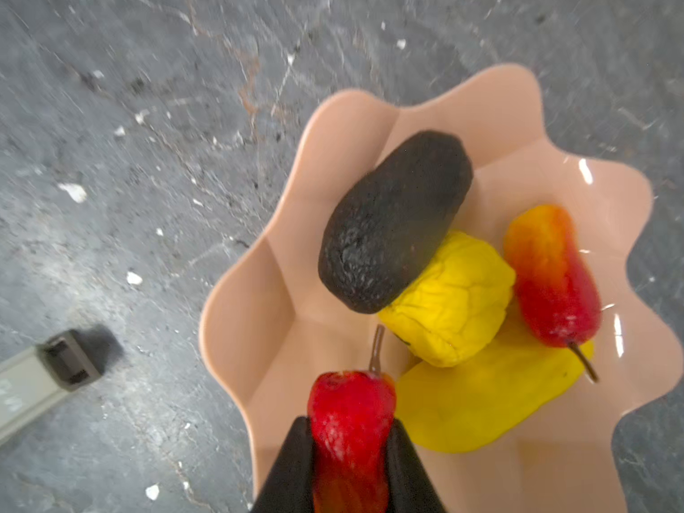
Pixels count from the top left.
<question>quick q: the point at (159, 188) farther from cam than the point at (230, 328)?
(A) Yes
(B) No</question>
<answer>A</answer>
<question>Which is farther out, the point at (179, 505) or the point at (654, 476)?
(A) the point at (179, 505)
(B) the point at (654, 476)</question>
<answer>B</answer>
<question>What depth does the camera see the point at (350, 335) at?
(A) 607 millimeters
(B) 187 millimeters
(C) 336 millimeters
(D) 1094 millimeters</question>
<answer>B</answer>
